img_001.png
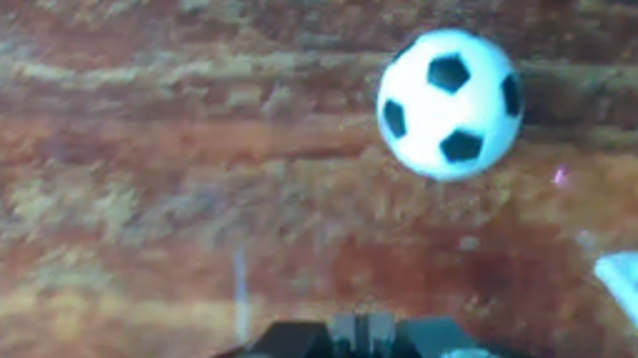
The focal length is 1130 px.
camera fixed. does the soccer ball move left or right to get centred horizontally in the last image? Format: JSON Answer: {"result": "left"}
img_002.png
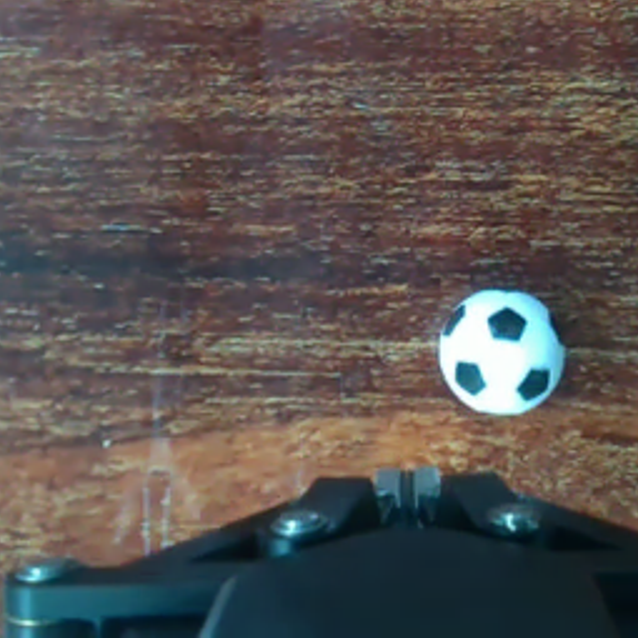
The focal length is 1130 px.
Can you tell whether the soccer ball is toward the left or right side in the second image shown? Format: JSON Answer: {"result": "right"}
